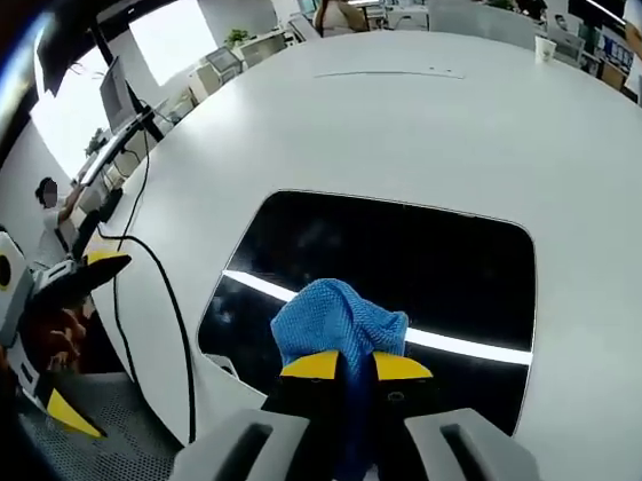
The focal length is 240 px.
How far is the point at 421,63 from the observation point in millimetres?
362

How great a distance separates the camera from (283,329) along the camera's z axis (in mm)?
115

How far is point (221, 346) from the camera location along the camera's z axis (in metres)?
0.154

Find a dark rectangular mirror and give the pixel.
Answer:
[421,265]

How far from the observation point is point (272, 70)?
599mm

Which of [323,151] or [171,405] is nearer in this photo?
[171,405]

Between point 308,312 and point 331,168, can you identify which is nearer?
point 308,312

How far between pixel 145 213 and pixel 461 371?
1.455 ft

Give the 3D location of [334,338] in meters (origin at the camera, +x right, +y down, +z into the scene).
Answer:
(0.006, 0.046, 0.107)

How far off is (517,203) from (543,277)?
0.224 feet

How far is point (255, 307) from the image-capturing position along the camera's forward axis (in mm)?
163

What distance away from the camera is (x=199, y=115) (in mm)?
547

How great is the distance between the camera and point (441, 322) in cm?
12.0

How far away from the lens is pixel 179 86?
318.8 cm

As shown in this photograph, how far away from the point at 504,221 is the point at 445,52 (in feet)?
1.800

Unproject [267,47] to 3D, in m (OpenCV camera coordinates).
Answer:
(-0.948, -3.098, 2.889)

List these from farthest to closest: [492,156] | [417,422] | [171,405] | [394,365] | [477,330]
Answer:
[492,156] > [171,405] > [477,330] > [394,365] > [417,422]

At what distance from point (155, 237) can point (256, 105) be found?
311mm

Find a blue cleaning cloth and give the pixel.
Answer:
(335, 322)
